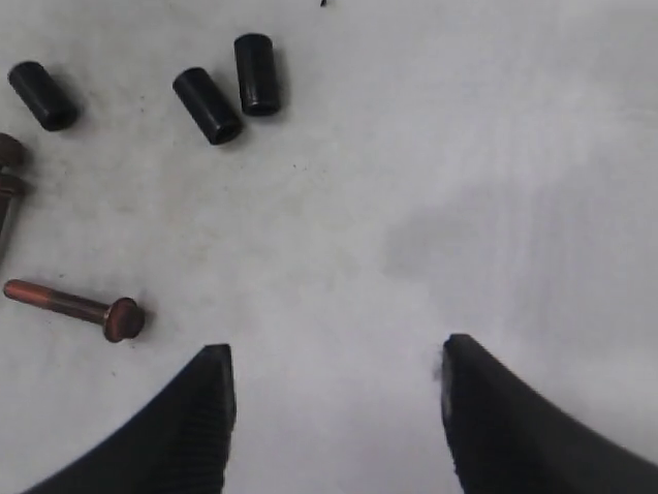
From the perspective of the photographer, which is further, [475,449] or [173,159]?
[173,159]

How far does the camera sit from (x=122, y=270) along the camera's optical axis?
243mm

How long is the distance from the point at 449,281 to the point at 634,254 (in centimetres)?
7.1

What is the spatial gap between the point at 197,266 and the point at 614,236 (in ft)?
0.581

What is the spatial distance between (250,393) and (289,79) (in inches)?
5.65

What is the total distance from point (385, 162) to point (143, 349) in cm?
14.0

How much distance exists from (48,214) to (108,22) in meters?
0.101

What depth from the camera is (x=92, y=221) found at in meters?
0.249

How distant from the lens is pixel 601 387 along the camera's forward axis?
0.198 meters

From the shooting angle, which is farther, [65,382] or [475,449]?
[65,382]

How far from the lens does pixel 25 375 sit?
249 millimetres

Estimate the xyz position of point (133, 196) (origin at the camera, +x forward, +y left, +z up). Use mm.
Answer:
(245, 94, 24)

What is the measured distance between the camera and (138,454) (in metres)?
0.071

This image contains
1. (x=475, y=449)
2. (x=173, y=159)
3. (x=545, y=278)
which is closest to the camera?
(x=475, y=449)

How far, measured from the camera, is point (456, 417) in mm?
104

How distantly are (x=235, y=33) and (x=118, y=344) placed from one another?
0.157 m

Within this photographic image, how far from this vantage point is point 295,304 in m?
0.225

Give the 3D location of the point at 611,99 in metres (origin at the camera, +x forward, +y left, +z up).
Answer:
(0.205, -0.114, 0.060)

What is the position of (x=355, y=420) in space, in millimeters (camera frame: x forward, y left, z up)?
(217, -11, -73)

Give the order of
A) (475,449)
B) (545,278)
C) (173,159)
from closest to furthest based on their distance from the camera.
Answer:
(475,449)
(545,278)
(173,159)

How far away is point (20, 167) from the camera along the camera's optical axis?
0.259m

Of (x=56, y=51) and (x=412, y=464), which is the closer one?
(x=412, y=464)

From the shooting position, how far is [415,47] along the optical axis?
22.4 cm
